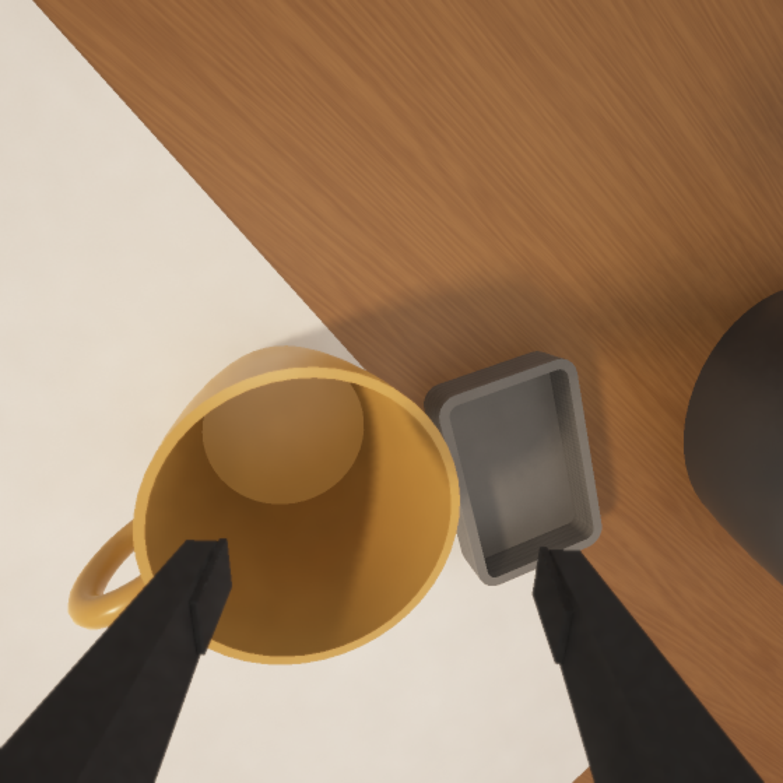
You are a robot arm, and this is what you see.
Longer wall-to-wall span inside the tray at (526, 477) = 94 mm
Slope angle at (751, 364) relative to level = 76 deg
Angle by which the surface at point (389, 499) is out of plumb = 6 deg
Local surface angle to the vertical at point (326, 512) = 7 deg
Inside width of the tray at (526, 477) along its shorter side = 61 mm
